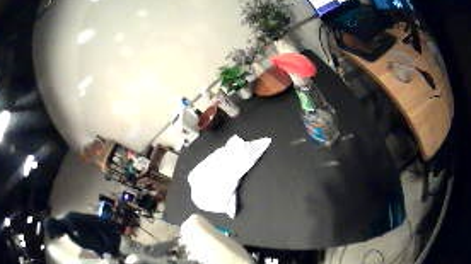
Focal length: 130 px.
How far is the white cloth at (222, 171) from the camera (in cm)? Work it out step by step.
Actual size ≈ 34.3 cm
Opposite edges: (204, 210), (239, 138)
Apparent size = √((239 - 204)² + (210 - 138)²) = 80 px
Distance from the camera = focal length × actual size / apparent size = 130 × 34.3 / 80 = 55.7 cm
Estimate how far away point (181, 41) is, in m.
0.695
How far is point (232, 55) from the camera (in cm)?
66.4
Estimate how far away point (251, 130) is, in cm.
58.2
